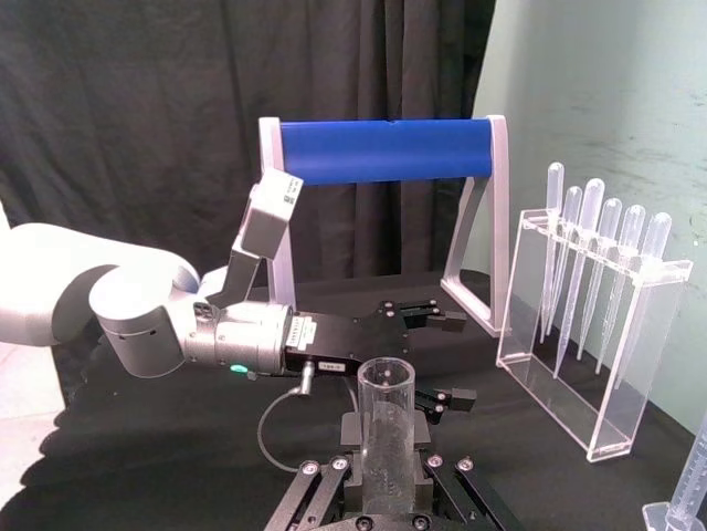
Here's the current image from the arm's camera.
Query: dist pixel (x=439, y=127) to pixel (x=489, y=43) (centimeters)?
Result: The distance is about 85.1 centimeters.
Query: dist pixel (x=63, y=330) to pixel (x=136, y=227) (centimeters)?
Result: The distance is about 96.7 centimeters.
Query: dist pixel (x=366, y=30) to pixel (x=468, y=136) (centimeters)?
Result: The distance is about 48.9 centimeters.
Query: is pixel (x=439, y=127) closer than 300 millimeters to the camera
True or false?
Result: False
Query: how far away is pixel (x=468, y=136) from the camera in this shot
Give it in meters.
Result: Close to 0.529 meters.
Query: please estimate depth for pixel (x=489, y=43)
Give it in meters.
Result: It's roughly 1.187 meters from the lens.
